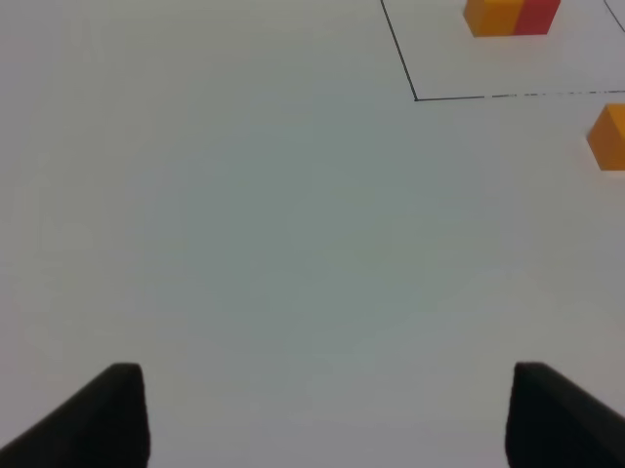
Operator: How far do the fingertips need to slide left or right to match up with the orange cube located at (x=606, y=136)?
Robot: 23.1 centimetres right.
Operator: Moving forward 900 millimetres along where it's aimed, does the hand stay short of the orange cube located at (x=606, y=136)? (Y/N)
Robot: N.
